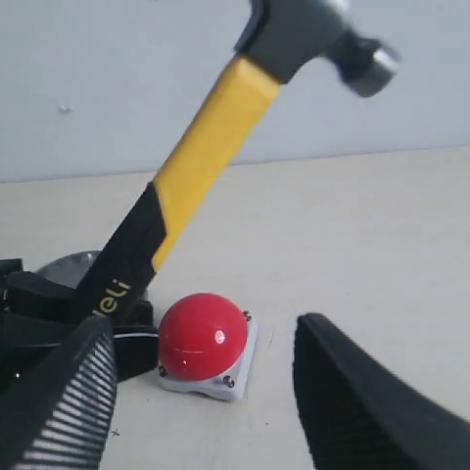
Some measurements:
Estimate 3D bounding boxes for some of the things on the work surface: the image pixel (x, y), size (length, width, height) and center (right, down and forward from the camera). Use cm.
red button: [203, 335], [7.9, 7.3, 7.2], [-2.8, 11.0, 48.5] cm

